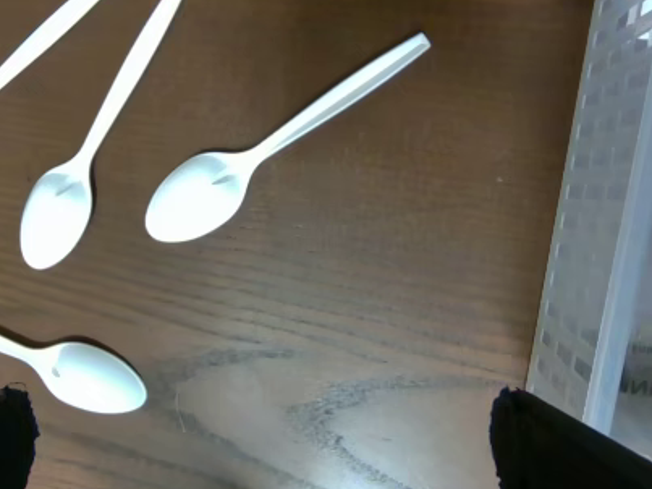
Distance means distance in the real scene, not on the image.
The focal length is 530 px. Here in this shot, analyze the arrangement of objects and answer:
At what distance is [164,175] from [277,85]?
0.075 metres

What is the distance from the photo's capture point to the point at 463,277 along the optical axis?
27.1cm

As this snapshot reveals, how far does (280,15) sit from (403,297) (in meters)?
0.154

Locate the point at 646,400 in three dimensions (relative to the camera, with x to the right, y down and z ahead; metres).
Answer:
(0.152, 0.075, 0.274)

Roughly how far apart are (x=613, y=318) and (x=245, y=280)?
0.530ft

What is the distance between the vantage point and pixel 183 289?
0.274 m

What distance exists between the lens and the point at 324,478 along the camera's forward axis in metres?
0.284

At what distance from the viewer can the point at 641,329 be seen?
271 mm

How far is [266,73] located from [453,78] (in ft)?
0.299

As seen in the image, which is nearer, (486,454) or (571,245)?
(571,245)

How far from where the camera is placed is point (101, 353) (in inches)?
10.92

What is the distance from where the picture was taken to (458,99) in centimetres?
26.1

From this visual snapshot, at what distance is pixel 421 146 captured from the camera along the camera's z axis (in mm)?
264

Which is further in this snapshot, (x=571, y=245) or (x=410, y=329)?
(x=410, y=329)

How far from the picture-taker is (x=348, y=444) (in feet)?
0.924

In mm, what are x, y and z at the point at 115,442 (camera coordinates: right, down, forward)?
(-118, 112, 284)

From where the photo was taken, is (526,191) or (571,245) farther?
(526,191)

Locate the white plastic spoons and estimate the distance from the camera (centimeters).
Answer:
(204,198), 26.5 centimeters
